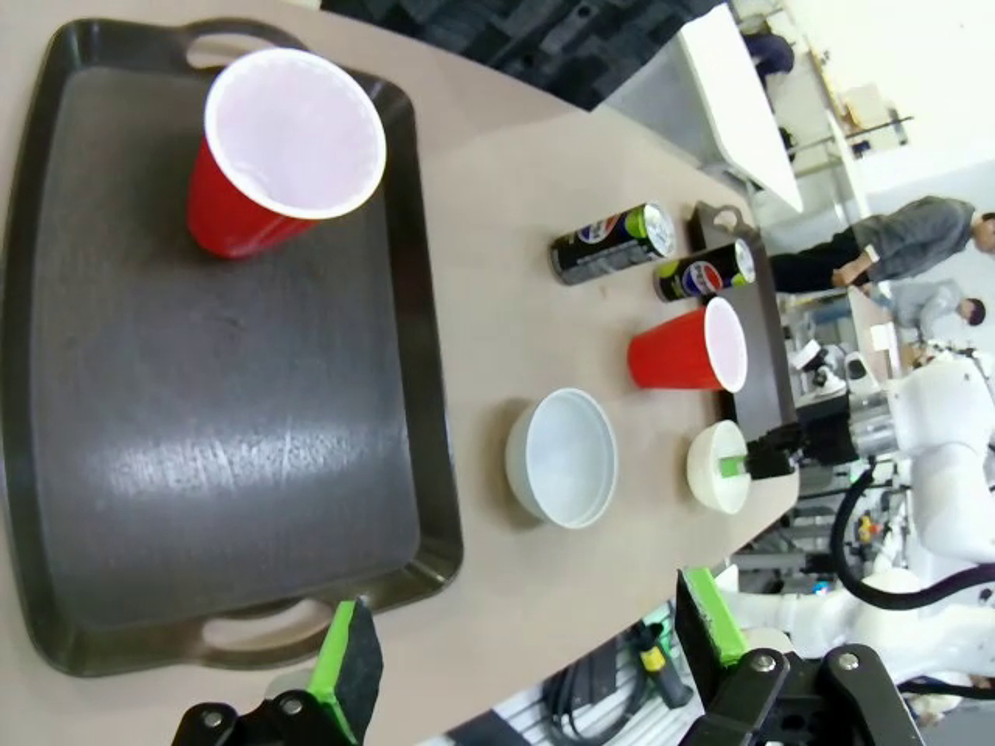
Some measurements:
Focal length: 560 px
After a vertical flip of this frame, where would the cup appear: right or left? right
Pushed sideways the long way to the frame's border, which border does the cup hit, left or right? left
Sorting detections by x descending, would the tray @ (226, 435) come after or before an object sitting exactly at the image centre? after
